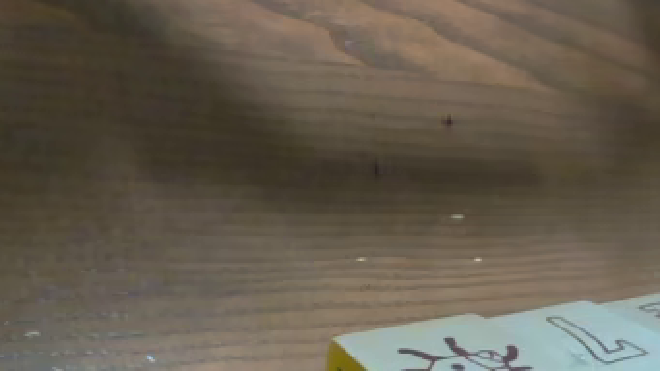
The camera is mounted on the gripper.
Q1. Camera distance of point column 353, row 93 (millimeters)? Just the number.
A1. 217

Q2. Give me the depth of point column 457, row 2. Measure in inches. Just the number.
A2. 9.7

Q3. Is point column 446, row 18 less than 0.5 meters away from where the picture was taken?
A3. Yes.

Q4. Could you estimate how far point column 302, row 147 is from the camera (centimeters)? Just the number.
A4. 20.5

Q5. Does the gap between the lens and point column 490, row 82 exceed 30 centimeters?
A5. No.

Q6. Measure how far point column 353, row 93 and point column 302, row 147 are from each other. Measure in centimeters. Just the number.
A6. 2.8

